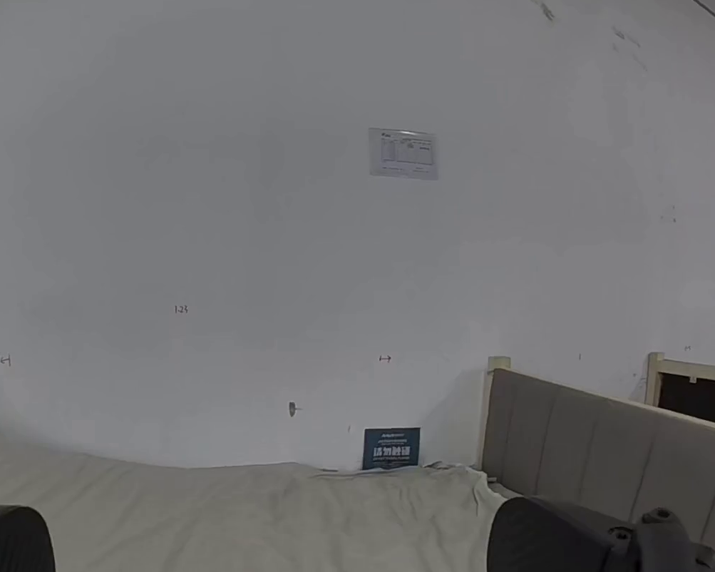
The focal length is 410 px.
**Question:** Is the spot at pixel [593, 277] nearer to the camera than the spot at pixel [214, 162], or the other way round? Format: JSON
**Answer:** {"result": "spot at pixel [214, 162]"}

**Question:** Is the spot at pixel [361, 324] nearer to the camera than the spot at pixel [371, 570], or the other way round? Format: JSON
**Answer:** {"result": "spot at pixel [371, 570]"}

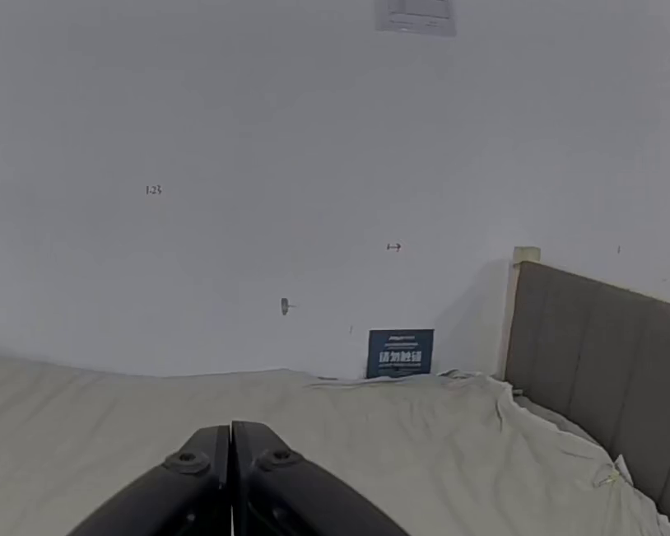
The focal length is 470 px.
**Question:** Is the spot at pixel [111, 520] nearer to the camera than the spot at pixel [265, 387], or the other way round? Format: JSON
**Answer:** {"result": "spot at pixel [111, 520]"}

